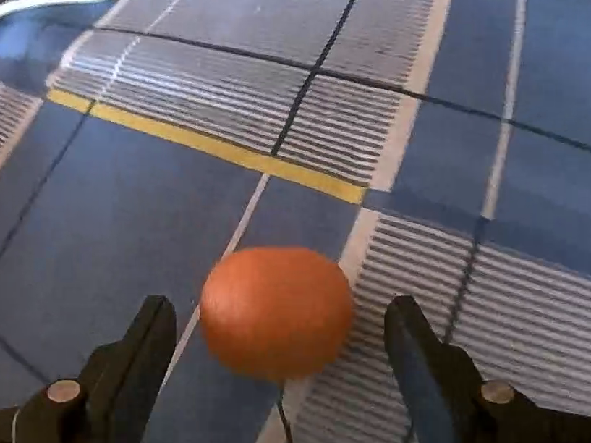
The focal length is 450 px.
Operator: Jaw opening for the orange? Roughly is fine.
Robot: approx. 4 cm
